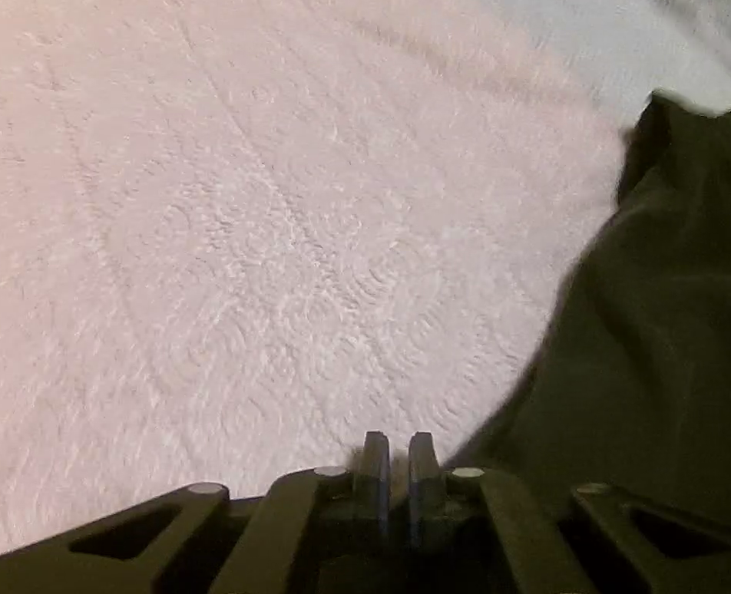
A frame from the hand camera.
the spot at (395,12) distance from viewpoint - 28 cm
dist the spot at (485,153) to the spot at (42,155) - 19 cm
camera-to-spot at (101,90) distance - 22 cm
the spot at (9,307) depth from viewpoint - 18 cm
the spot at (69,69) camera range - 22 cm
